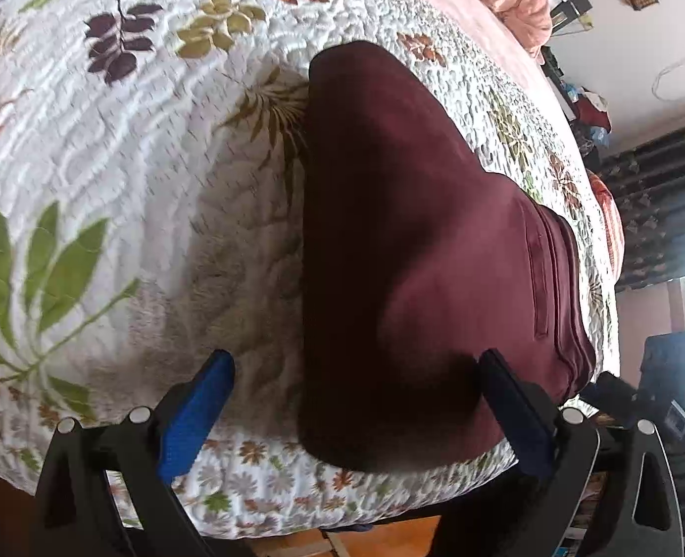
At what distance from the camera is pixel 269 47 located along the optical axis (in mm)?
169

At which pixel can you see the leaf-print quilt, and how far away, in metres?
(105, 168), 0.108 metres

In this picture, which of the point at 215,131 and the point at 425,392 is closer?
the point at 425,392

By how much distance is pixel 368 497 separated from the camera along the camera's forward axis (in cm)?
14.8

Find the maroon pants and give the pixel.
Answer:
(403,241)

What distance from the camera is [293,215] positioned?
0.161m

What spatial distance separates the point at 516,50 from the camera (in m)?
0.717

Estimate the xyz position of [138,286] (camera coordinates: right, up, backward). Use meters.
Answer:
(-0.091, -0.004, -0.114)

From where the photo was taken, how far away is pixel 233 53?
0.502 feet

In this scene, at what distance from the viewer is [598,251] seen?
1.841ft

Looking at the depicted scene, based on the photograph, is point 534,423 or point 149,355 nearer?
point 534,423

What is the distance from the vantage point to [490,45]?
50.6 centimetres

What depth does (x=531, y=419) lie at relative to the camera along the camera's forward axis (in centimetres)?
7.0

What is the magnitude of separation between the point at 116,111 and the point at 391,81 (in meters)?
0.153

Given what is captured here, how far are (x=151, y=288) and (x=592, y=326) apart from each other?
25.54 inches

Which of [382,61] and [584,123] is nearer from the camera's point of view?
[382,61]

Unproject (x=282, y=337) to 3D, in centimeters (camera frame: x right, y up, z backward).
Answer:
(-3.0, -2.9, -14.7)

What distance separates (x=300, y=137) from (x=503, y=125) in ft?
1.151

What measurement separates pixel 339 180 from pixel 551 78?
6.837ft
